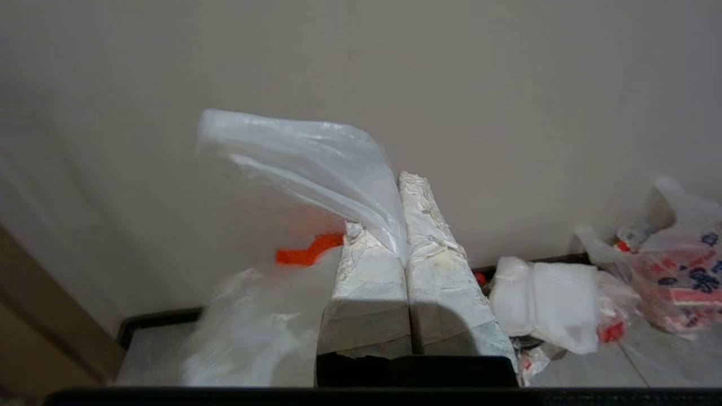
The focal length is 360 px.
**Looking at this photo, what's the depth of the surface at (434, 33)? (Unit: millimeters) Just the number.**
575

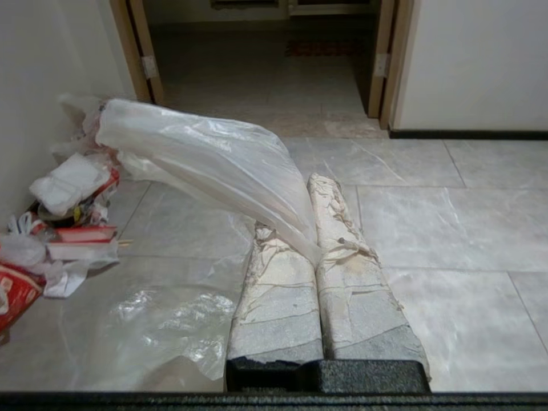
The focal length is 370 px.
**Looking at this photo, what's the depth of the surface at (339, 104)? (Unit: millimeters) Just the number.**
1981

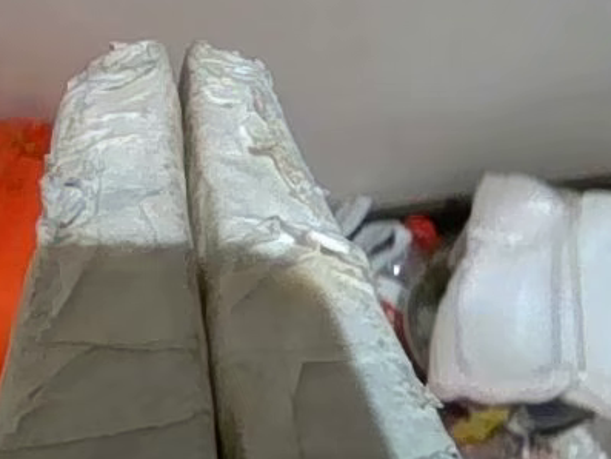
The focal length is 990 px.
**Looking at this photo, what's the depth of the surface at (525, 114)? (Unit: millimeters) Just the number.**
938

